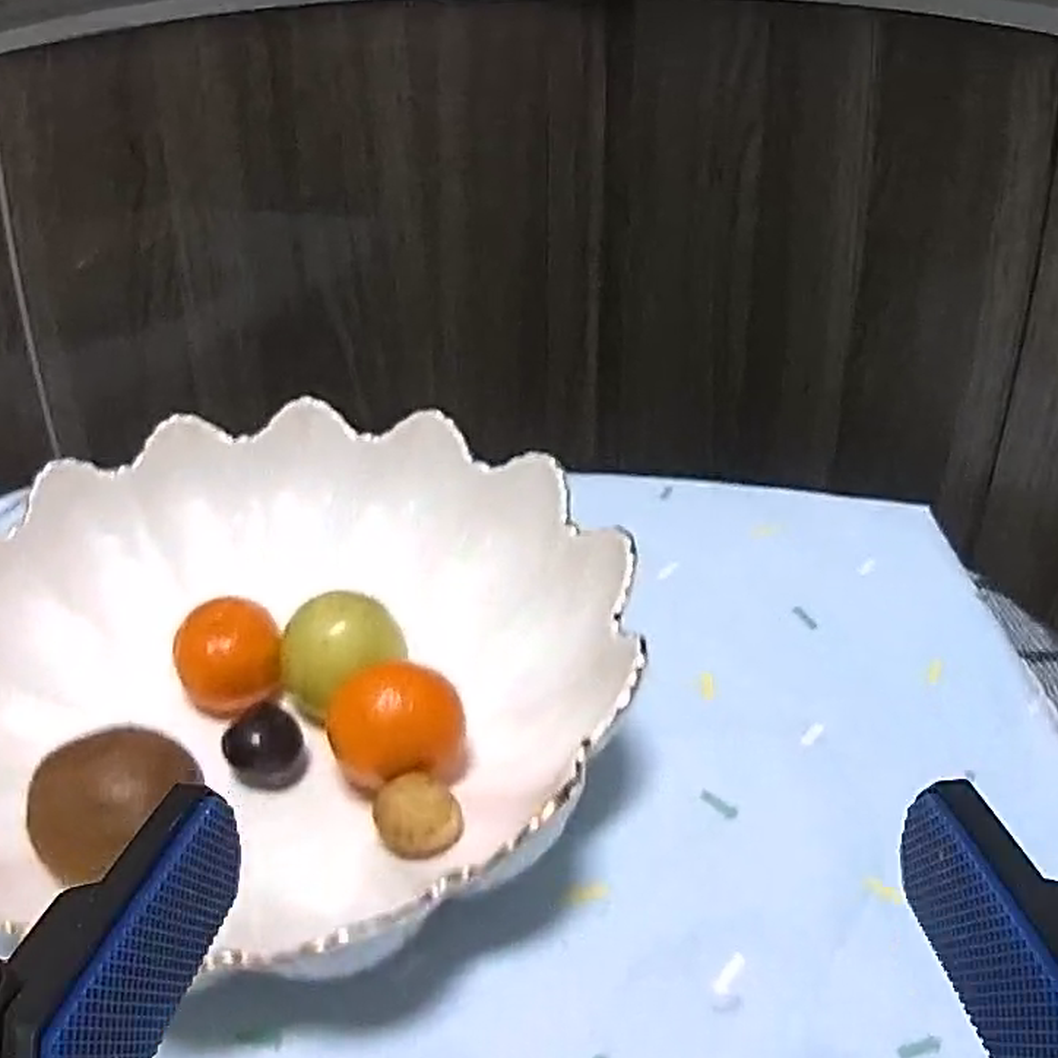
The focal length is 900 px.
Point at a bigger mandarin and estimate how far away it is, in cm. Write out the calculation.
Pixel: (396, 721)
Edge pixels: (328, 733), (462, 712)
Span in pixels = sqrt((462 - 328)**2 + (733 - 712)**2) = 136 px
True span ~ 4.5 cm
Distance from the camera = focal length * true span / span in pixels = 900 * 4.5 / 136 = 29.8 cm
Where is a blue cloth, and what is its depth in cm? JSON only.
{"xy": [713, 938], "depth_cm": 25.7}
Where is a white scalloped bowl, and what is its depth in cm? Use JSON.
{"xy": [40, 642], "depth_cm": 33.1}
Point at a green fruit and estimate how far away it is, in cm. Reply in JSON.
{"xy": [332, 636], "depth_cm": 30.8}
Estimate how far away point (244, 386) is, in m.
0.60
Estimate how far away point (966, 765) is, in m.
0.31
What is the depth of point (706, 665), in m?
0.37
